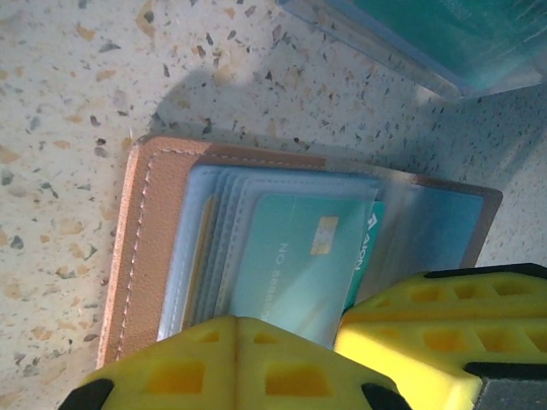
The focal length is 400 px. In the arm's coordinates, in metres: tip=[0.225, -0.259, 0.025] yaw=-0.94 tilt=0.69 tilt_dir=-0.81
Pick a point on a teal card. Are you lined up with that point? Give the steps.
Teal card: pixel (433, 12)
Going straight down, the gripper lands at: (199, 307)
Error right in the picture ~ 0.065 m
Error up in the picture ~ 0.072 m
Picture right, in the arm's axes = (cos(yaw), sin(yaw)) = (cos(-0.94), sin(-0.94)) = (0.590, -0.808)
Picture up, in the arm's axes = (-sin(yaw), cos(yaw)) = (0.808, 0.590)
Move = error right * picture right + error up * picture up = 0.065 * (0.590, -0.808) + 0.072 * (0.808, 0.590) = (0.097, -0.010) m
New position = tip + move = (0.225, -0.259) + (0.097, -0.010) = (0.322, -0.269) m
Length of the move = sqrt(0.097**2 + (-0.010)**2) = 0.098 m
Lined up (within 0.02 m)? 0.098 >= 0.02, so no
